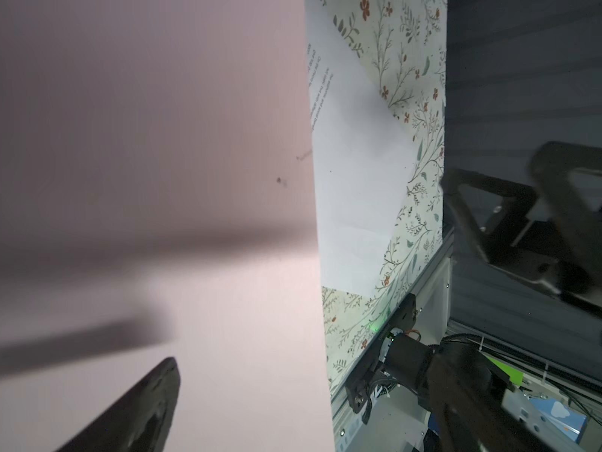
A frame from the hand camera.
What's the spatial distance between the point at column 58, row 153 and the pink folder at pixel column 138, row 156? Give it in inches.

approx. 0.8 in

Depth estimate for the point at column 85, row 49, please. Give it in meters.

approx. 0.074 m

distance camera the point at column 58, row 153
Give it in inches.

approx. 2.9 in

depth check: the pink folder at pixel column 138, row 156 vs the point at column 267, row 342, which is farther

the point at column 267, row 342

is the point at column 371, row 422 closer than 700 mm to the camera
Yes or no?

yes

